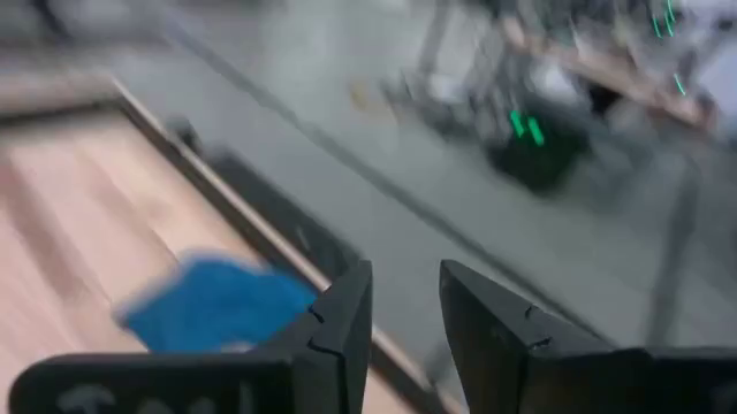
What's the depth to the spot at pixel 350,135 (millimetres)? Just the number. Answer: 2789
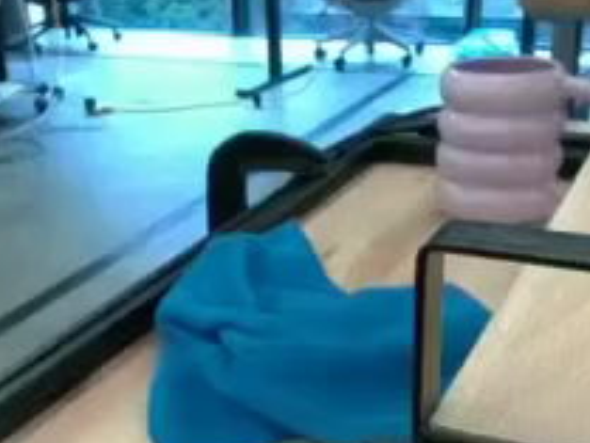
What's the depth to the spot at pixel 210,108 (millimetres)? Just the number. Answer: 4507
